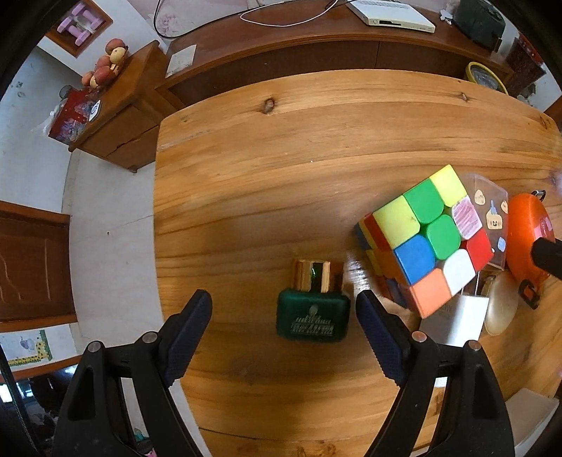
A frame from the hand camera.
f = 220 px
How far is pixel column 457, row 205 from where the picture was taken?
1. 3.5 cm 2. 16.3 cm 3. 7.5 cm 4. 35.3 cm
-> 3
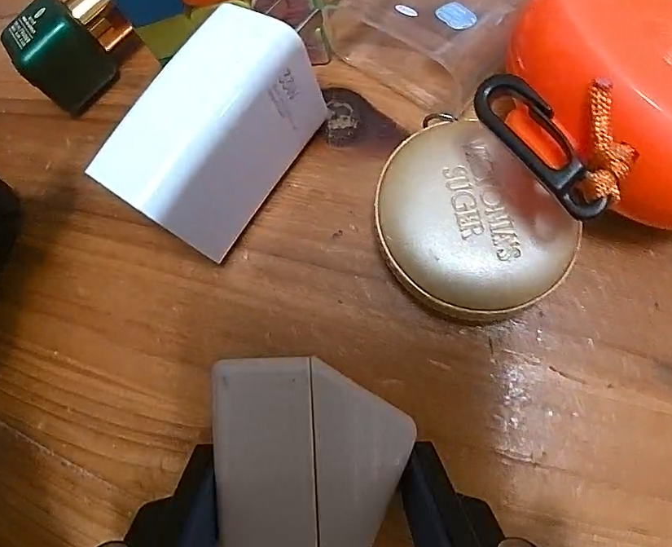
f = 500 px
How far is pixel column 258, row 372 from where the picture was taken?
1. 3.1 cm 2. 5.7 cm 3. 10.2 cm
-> 3
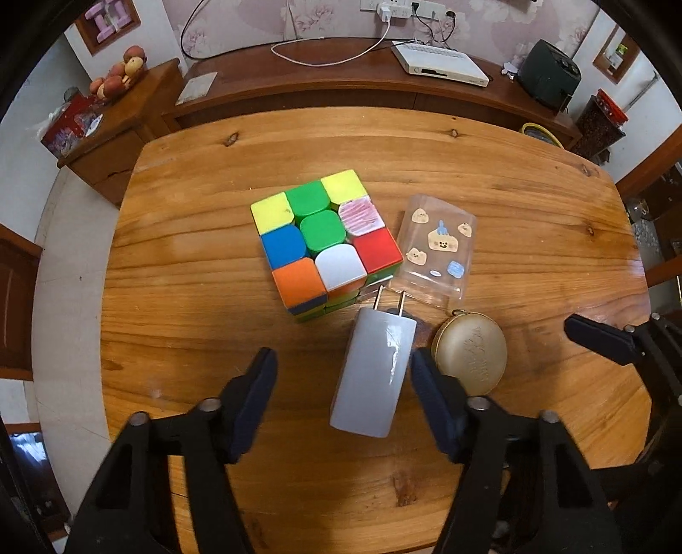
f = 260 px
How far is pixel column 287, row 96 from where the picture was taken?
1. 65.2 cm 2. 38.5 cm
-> 1
